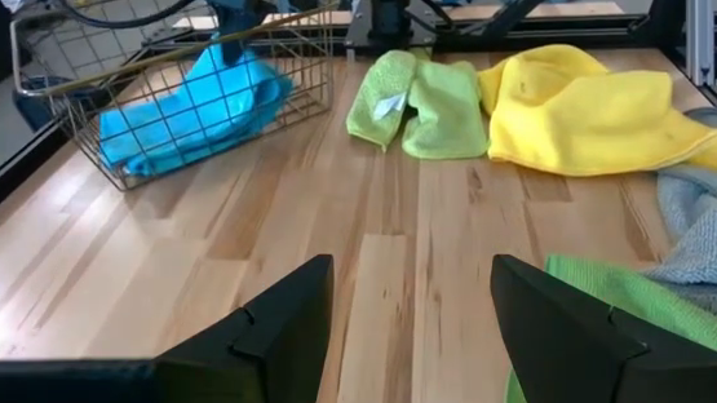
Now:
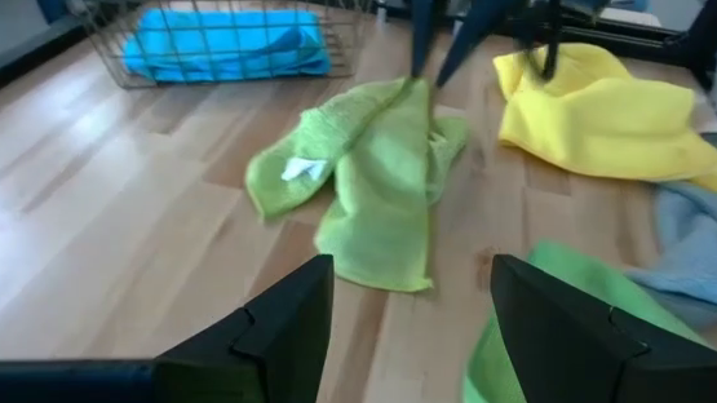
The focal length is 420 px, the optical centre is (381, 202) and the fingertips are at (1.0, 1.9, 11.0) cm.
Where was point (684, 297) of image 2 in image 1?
[705, 286]
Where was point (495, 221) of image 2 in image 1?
[502, 241]
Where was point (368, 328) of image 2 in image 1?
[401, 376]
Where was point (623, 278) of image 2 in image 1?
[641, 278]
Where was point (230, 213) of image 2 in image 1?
[240, 286]
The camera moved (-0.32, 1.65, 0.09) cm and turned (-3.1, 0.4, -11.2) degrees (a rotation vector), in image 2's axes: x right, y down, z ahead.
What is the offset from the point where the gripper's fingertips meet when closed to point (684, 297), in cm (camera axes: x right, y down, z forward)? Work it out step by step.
Match in image 1: (705, 286)
Lens distortion: small
Without the rotation = (705, 286) rotated by (3.1, -0.4, 11.2) degrees = (676, 322)
Shift in y = 322 - 297 = 25 px
Pixels from centre = 322 - 202 = 120 px
Depth = (focal length · move down - pixels from centre · move ahead) / shift = (420 · 1.65 - 120 · 0.09) / 25 = (693 - 10.8) / 25 = 682.2 / 25 = 27.3 cm
Right of the camera ≈ 20.0 cm
Down from the camera ≈ 6.3 cm
Offset = (right, down, depth) - fingertips = (20.0, 6.3, 27.3) - (1.0, 1.9, 11.0) = (19.0, 4.4, 16.3) cm
Would closing now pinch that exact spot? no
